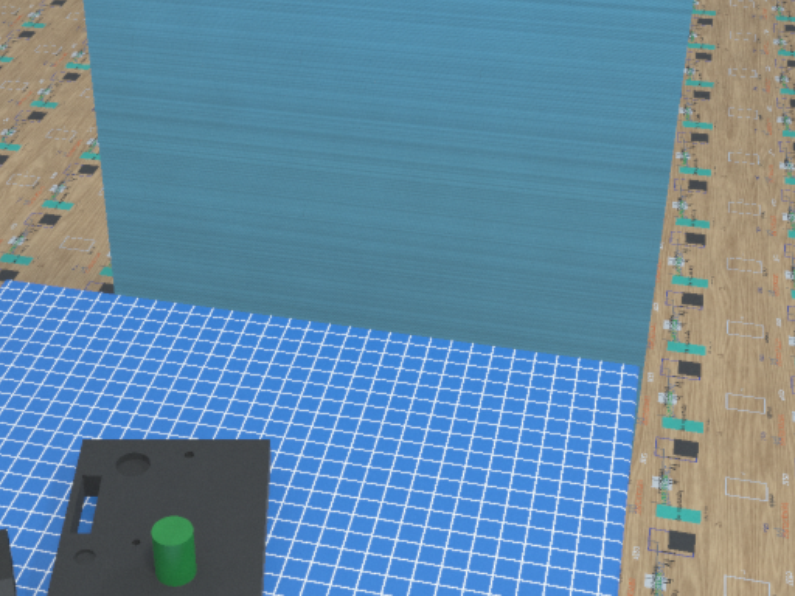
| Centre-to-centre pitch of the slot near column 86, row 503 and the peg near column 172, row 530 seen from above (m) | 0.09 |
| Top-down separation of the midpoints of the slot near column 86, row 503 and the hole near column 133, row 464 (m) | 0.05 |
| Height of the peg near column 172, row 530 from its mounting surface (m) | 0.03 |
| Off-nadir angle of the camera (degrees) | 55 |
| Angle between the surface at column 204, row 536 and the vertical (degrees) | 90 |
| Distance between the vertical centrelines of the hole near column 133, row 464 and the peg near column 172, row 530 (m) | 0.11 |
